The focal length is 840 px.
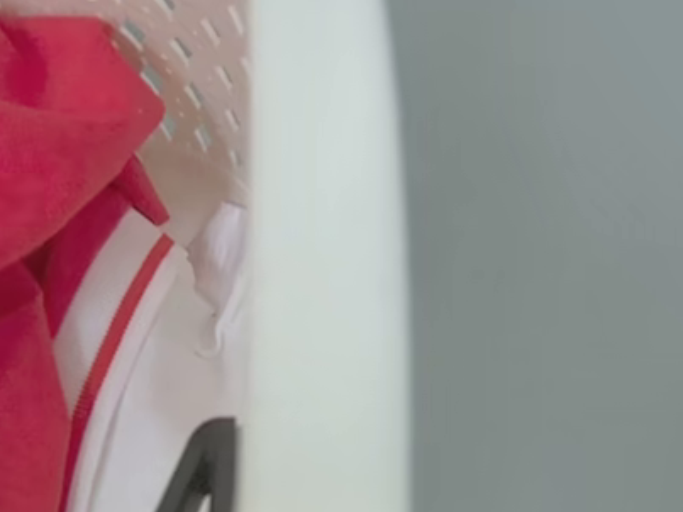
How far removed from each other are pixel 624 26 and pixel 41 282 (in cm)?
15.6

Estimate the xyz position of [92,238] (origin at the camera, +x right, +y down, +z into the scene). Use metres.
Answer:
(-0.045, -0.003, 0.148)

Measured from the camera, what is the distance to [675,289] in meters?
0.20

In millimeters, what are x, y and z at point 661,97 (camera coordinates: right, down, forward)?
(77, -38, 214)

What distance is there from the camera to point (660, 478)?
7.81 inches

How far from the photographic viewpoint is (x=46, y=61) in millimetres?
149

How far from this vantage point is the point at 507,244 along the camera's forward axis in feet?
0.70

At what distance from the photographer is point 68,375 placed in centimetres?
14.1

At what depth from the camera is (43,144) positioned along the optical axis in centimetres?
13.0

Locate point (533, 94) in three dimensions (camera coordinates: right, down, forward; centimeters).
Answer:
(4.8, -4.0, 21.8)

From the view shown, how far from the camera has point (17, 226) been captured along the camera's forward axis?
0.13 metres

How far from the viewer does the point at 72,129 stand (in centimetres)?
13.3

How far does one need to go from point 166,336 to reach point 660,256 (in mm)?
122

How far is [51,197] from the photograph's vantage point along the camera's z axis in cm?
13.1
